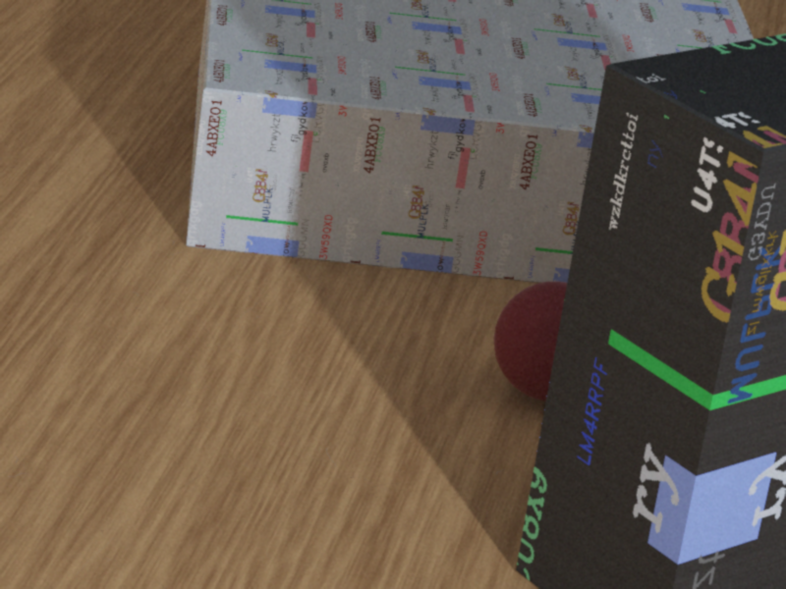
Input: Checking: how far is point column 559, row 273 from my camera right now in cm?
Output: 99.3cm
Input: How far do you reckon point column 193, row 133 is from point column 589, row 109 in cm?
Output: 17.3cm
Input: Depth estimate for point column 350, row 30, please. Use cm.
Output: 102.6cm
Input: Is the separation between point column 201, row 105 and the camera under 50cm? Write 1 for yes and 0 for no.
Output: 0
